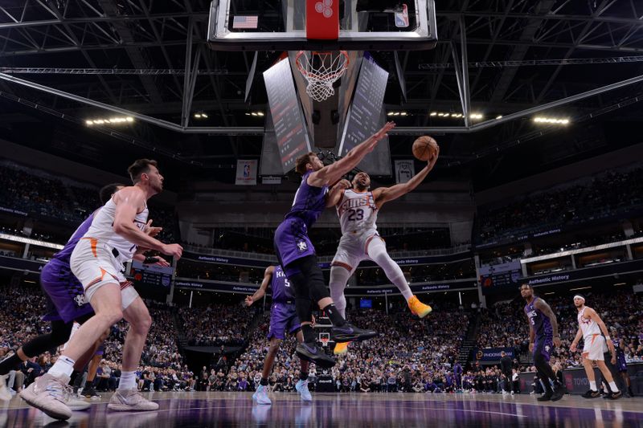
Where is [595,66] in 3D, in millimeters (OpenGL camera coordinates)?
(14931, 8069, -23500)

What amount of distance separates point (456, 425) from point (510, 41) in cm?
2102

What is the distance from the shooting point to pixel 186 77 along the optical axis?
47.5 feet

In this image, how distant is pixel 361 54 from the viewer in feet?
43.1

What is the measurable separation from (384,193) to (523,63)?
51.1ft

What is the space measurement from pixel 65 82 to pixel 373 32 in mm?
23944

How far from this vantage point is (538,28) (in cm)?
1988

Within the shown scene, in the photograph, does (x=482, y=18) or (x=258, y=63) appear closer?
(x=258, y=63)

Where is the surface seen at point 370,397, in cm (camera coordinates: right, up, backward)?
(100, -372, -874)

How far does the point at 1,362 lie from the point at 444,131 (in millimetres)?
12990

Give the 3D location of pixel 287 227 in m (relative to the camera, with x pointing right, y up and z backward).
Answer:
(-0.34, -0.13, -4.25)

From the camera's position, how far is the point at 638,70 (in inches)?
928

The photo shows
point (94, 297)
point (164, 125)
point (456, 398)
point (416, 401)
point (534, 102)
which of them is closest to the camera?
point (94, 297)

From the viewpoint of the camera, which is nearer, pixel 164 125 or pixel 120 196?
pixel 120 196

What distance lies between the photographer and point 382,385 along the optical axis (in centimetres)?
1873

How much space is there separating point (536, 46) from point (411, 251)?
17766 mm

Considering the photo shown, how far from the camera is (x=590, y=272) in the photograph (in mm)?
26688

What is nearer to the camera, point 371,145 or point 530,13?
point 371,145

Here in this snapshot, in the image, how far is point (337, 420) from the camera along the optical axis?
10.0 ft

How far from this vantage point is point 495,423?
2795 mm

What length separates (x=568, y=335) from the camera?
22.6 metres

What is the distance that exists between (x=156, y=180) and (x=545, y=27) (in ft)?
73.5

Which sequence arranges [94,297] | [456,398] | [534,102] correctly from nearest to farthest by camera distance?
[94,297] < [456,398] < [534,102]
